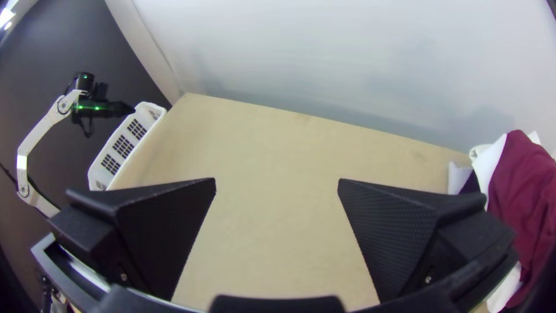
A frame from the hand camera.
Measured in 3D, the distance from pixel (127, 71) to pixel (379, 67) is 68.6 inches.
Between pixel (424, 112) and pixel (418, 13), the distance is 10.7 inches.
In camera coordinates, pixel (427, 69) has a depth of 13.7 inches.
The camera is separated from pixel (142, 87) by 55.1 inches.
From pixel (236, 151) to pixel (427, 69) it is 20.4 inches.
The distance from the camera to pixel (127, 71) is 48.7 inches.
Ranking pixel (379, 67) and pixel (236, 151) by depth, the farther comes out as pixel (236, 151).
